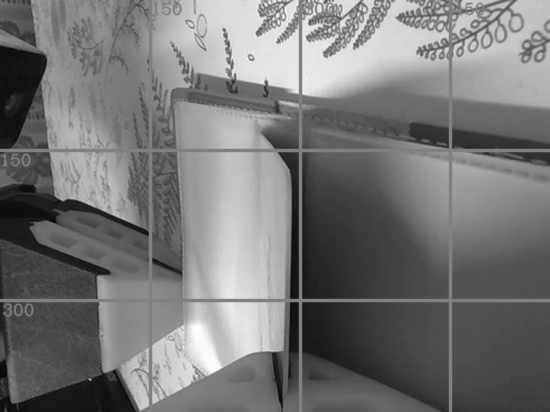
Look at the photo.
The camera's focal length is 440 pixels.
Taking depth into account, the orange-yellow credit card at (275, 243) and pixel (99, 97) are 22 centimeters apart.
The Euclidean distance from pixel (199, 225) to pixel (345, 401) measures 8 centimeters.
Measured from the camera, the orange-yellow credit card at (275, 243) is 10 centimeters away.
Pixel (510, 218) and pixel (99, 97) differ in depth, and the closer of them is pixel (510, 218).
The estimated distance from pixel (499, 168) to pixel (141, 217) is 20 centimeters.
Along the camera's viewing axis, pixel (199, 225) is 14 centimeters out.
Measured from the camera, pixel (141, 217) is 23 centimeters away.
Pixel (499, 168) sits 6 centimeters from the camera.
